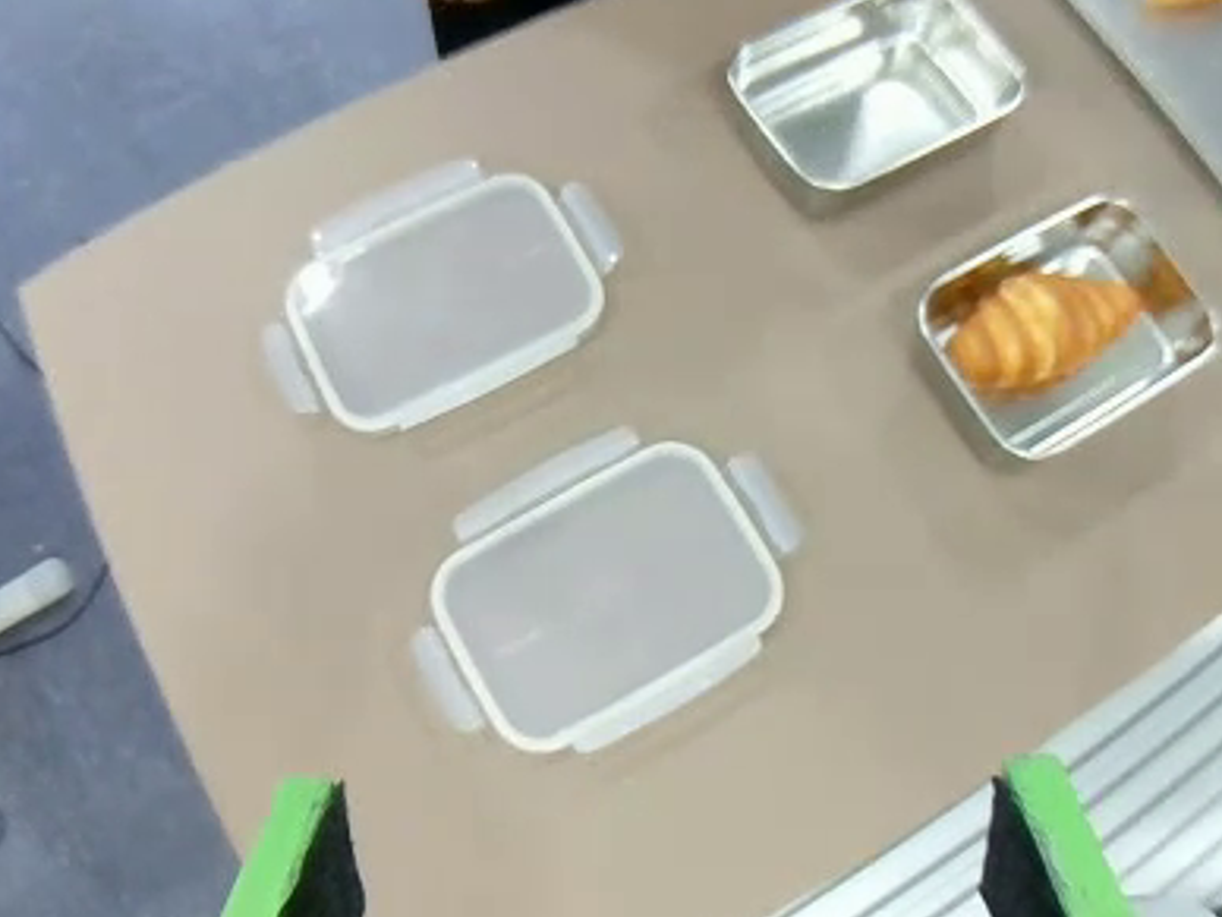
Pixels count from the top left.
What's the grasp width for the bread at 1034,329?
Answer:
Around 7.4 cm.
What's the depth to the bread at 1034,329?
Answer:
Around 67.3 cm.
